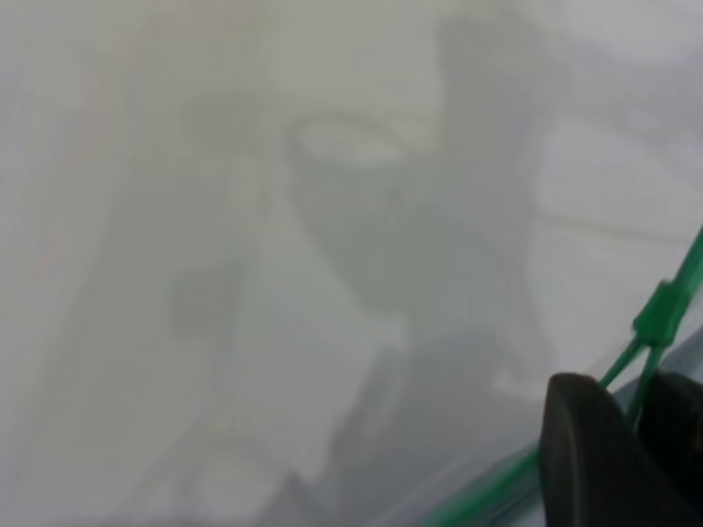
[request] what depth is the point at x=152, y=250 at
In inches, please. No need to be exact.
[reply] about 10 inches
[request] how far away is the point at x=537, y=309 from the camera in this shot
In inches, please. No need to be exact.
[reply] about 11 inches
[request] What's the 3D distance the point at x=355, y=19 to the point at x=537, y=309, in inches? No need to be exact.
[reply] about 6 inches
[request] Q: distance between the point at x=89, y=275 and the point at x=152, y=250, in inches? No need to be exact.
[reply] about 1 inch
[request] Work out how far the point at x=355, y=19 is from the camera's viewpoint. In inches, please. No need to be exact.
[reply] about 12 inches
